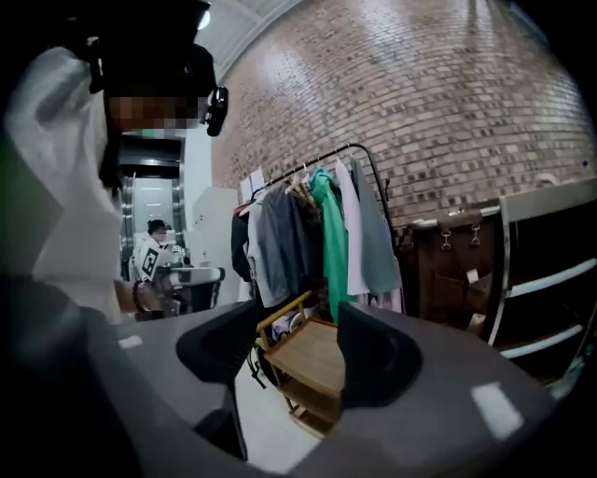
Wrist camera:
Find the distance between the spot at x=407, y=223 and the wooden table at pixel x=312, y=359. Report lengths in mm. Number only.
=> 856
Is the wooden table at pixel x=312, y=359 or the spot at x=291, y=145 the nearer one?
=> wooden table at pixel x=312, y=359
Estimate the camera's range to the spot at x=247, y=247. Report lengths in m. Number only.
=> 0.926
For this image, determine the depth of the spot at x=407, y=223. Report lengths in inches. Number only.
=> 28.5
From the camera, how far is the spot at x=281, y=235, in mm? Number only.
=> 808
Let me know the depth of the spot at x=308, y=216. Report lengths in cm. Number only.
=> 100.7
